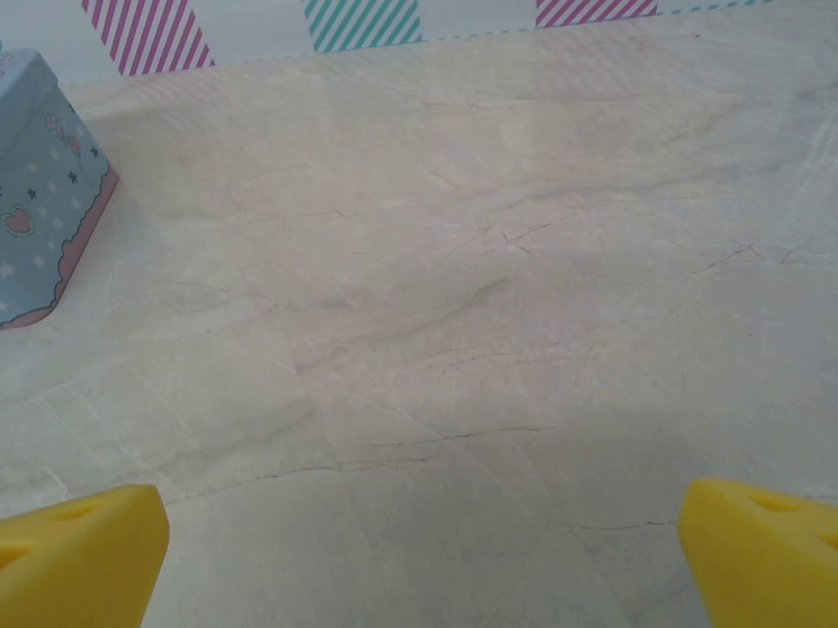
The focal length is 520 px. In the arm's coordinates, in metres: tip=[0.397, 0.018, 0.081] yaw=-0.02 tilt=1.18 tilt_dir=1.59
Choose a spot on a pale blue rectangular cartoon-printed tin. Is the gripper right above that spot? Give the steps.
Pale blue rectangular cartoon-printed tin: at (59, 179)
Going straight down, the gripper lands at: (449, 601)
Error right in the image ≈ -0.187 m
Error up in the image ≈ 0.189 m
Image right, in the arm's axes = (cos(yaw), sin(yaw)) = (cos(-0.02), sin(-0.02)) = (1.000, -0.020)
Image up, in the arm's axes = (-sin(yaw), cos(yaw)) = (0.020, 1.000)
Move = error right * image right + error up * image up = -0.187 * (1.000, -0.020) + 0.189 * (0.020, 1.000) = (-0.183, 0.193) m
Goal = tip + move = (0.397, 0.018) + (-0.183, 0.193) = (0.214, 0.211) m
Length of the move = sqrt((-0.183)^2 + 0.193^2) = 0.266 m
Lined up (within 0.02 m)? 0.266 >= 0.02, so no
